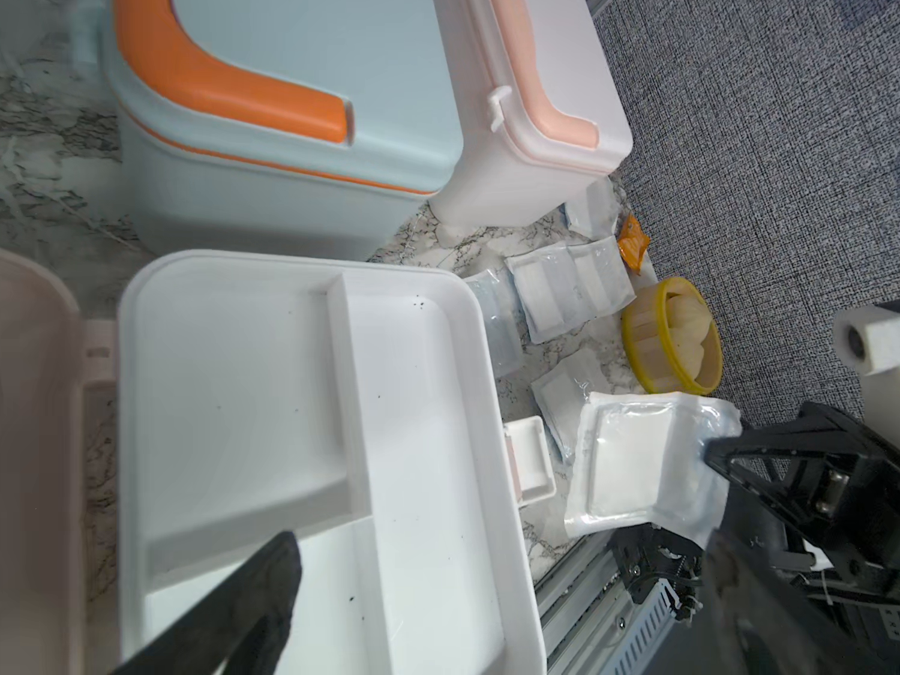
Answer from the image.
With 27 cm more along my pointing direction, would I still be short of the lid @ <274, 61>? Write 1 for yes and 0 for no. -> 0
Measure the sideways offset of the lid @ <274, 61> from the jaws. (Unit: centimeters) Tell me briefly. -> It's 9.0 cm to the left.
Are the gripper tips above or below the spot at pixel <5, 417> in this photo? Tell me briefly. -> In the photo, the gripper tips are below the spot at pixel <5, 417>.
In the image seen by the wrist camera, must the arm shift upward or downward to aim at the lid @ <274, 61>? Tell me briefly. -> Up from the camera's view.
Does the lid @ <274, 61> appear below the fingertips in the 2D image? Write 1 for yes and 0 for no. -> 0.
